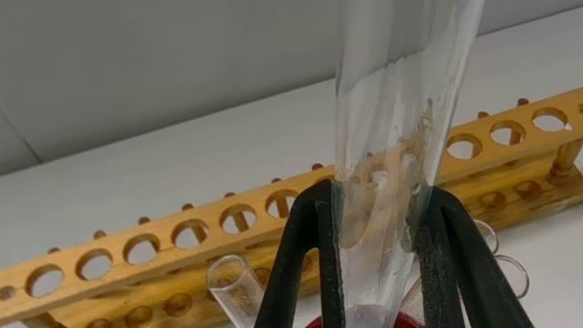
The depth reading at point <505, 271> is 0.395 m.
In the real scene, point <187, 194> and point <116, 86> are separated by 0.120 m, point to point.
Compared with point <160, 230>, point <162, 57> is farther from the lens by 0.162 m.
